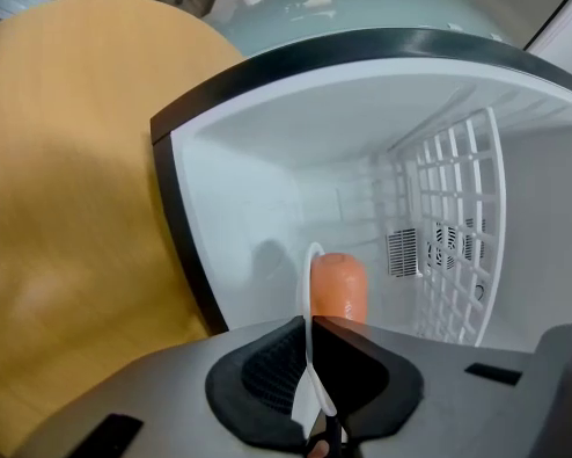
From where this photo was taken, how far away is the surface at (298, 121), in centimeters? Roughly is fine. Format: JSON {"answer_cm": 10}
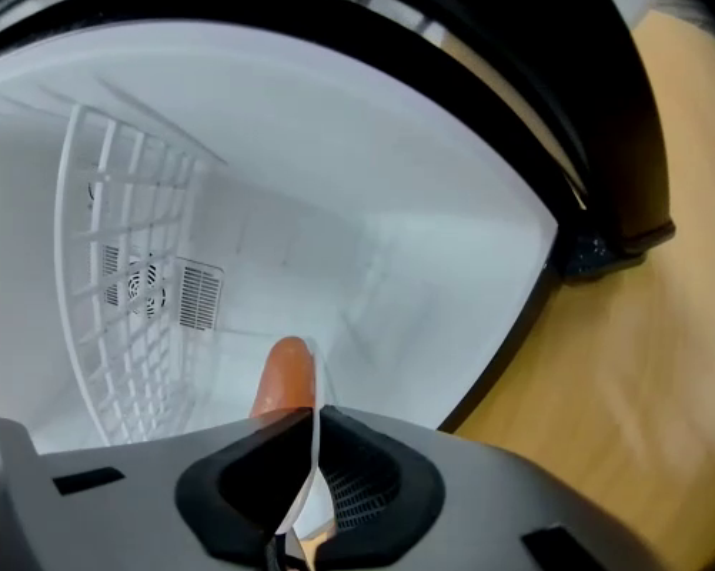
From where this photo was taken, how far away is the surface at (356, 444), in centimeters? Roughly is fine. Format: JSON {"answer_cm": 7}
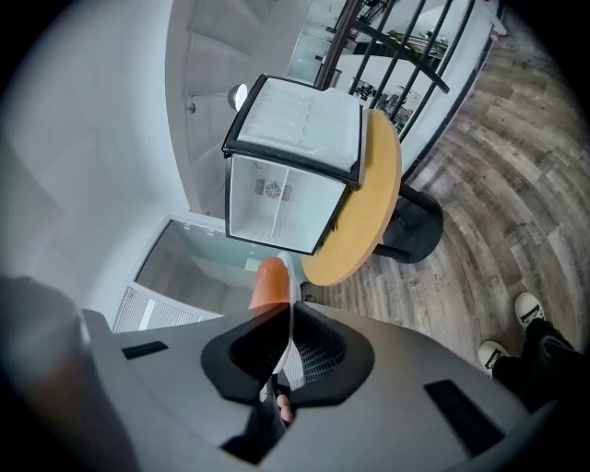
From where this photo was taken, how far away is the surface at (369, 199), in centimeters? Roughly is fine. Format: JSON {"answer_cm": 41}
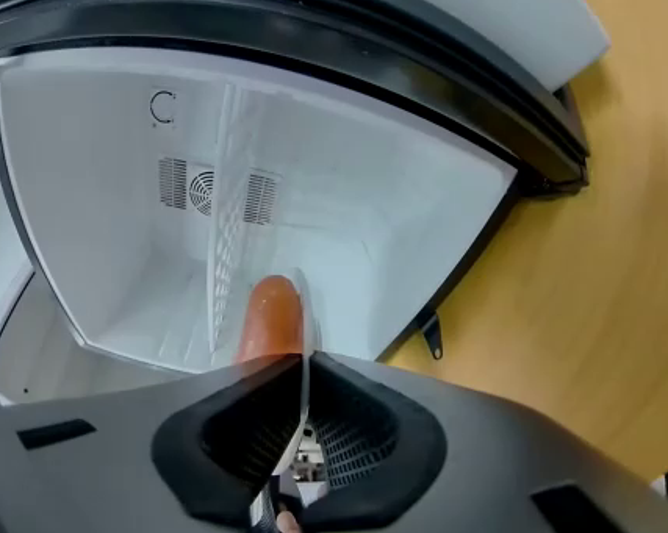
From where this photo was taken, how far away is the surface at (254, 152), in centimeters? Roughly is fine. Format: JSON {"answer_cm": 31}
